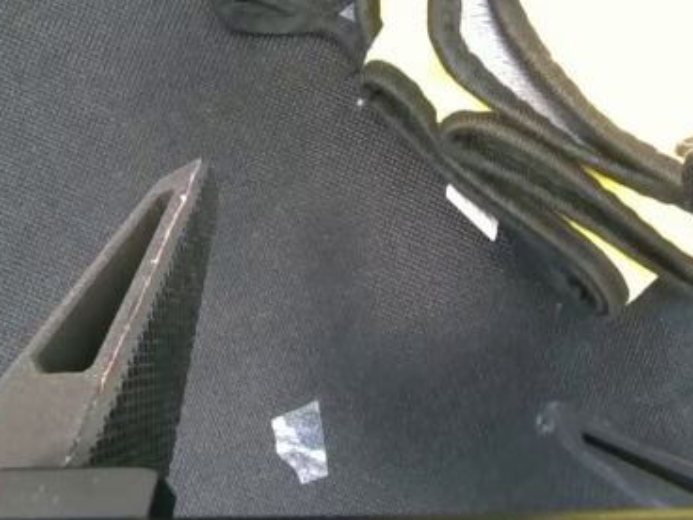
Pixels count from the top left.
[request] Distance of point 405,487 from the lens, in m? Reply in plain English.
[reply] Point 405,487 has a depth from the camera of 0.212 m.
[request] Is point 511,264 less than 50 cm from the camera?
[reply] yes
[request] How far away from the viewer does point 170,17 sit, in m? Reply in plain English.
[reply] The z-distance from the camera to point 170,17 is 0.205 m.
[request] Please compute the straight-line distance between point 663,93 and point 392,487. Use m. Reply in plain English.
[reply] Straight-line distance, point 663,93 to point 392,487: 0.156 m.
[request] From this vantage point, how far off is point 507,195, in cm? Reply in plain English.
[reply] Along the camera's viewing axis, point 507,195 is 19.5 cm out.
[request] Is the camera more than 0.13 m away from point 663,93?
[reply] yes
